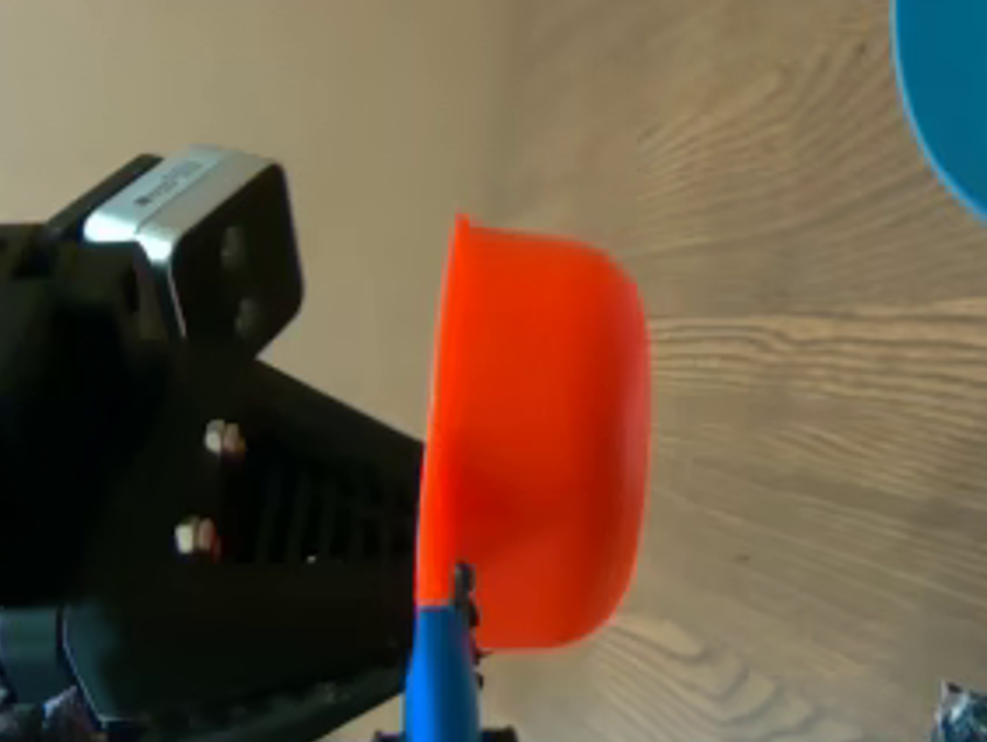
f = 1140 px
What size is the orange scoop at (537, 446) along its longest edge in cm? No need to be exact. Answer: 6cm
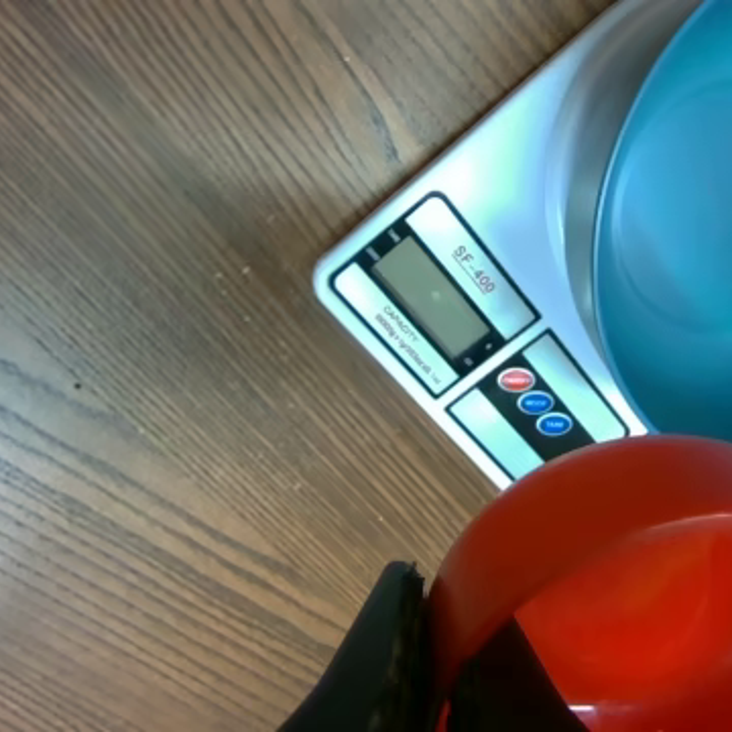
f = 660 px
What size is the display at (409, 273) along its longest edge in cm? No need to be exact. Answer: 5cm
